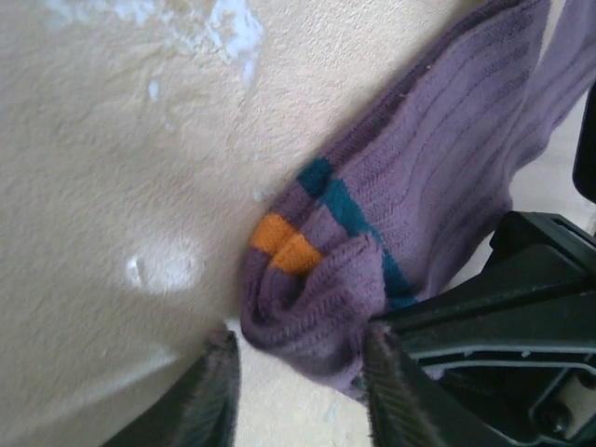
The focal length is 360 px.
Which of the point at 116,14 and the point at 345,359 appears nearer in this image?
the point at 116,14

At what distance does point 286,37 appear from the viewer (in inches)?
3.29

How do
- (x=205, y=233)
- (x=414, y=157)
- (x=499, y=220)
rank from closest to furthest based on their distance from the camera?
(x=205, y=233)
(x=414, y=157)
(x=499, y=220)

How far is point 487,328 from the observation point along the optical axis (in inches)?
4.15

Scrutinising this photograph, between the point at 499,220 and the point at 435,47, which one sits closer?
the point at 435,47

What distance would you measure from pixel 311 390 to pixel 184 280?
2.73 inches

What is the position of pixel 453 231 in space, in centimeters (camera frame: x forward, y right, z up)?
(14.2, 6.2, -0.4)

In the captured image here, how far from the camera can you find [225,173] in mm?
83

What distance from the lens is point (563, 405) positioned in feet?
0.375

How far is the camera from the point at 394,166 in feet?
0.346

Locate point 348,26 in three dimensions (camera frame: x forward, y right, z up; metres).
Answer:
(0.095, 0.014, 0.051)

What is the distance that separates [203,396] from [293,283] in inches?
1.40

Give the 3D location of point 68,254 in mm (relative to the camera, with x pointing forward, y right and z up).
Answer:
(66, -41, -6)

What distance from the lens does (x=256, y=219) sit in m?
0.092

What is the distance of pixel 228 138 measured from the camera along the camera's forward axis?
0.265 ft

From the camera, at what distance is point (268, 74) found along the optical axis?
8.3cm

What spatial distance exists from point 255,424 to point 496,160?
0.441 feet

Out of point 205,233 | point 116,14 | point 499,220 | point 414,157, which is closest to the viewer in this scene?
point 116,14

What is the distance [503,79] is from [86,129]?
0.469 feet

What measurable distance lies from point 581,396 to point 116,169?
0.471ft

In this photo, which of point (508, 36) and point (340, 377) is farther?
point (508, 36)

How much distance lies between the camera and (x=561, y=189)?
10.16 inches

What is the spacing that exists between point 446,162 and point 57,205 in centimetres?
11.9
